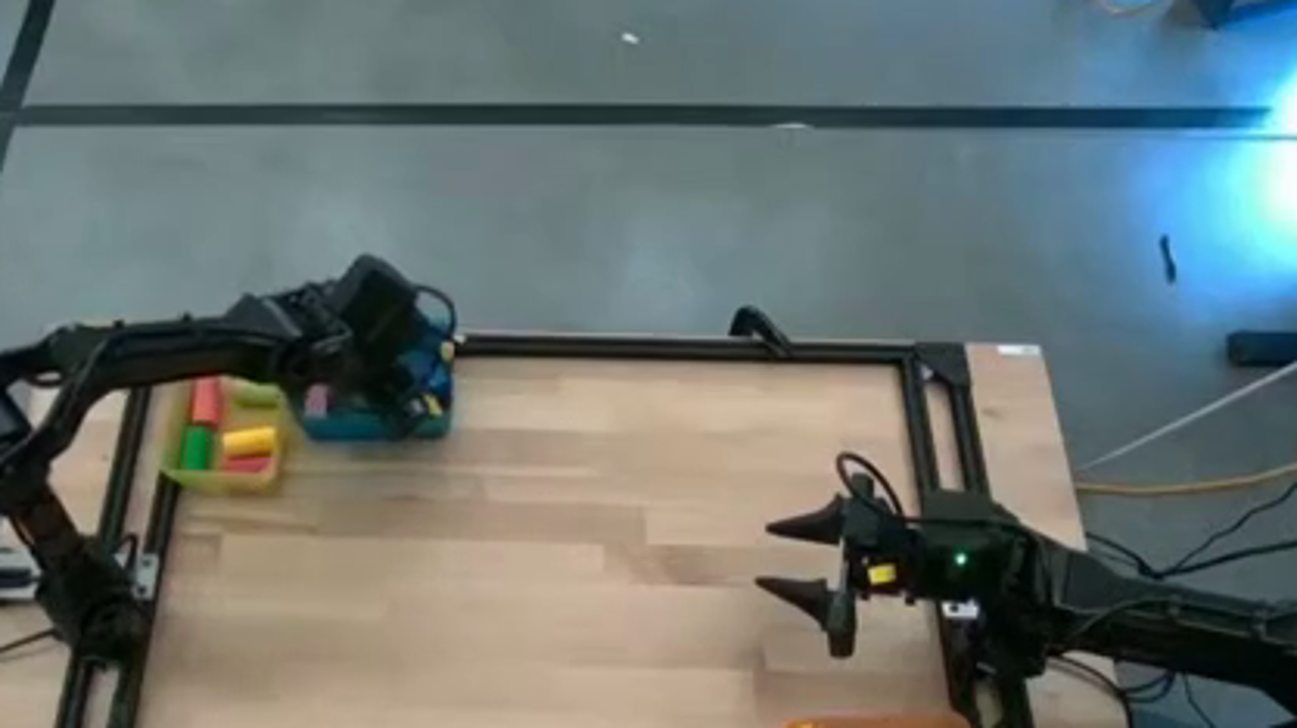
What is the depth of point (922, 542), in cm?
91.6
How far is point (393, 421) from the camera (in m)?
1.023
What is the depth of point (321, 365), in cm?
88.3
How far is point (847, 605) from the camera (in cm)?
89.8
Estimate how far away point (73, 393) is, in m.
0.714
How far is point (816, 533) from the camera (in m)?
0.993
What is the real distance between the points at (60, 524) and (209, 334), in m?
0.202
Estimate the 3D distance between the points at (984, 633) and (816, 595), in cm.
16.8
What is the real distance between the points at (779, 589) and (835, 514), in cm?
9.1
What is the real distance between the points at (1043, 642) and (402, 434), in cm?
64.3
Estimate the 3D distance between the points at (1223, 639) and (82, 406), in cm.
92.4
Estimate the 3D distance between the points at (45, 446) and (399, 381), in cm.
39.5
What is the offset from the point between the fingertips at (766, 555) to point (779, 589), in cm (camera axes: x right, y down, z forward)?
0.5, 3.2, -3.1
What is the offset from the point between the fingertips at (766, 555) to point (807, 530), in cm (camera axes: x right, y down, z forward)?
4.1, -2.5, 0.1
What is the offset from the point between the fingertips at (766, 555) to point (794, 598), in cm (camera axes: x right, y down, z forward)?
1.9, 4.0, -3.3
